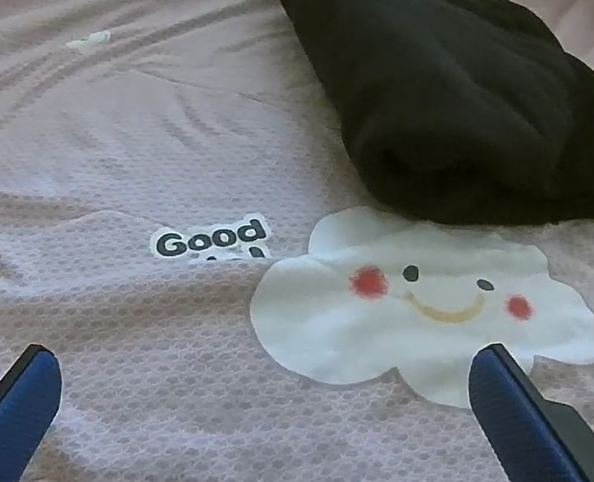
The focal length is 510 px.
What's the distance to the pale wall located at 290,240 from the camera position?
Not in view
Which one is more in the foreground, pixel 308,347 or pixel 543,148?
Pixel 308,347
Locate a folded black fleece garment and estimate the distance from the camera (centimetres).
459,101, 21.0 centimetres
